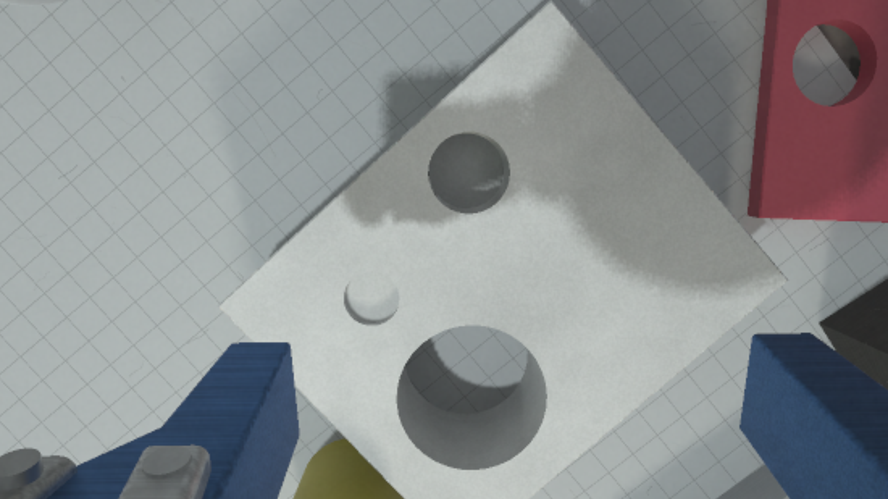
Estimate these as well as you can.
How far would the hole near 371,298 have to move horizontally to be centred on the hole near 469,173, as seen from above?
approx. 4.3 centimetres
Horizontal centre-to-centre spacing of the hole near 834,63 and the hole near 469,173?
approx. 11.8 centimetres
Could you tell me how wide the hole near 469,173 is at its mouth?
approx. 2.2 centimetres
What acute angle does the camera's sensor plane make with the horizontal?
approx. 8 deg
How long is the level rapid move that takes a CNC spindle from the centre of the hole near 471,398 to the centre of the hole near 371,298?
approx. 3.9 centimetres
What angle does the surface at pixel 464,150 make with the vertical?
approx. 90 deg
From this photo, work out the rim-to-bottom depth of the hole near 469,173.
approx. 1.8 centimetres
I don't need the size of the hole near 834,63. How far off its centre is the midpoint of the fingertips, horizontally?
approx. 12.6 centimetres
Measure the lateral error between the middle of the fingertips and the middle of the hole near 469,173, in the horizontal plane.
approx. 2.9 centimetres
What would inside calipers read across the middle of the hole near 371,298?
approx. 1.5 centimetres
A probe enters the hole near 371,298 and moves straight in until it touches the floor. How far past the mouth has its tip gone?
approx. 0.3 centimetres
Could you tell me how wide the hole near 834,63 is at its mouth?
approx. 2.6 centimetres
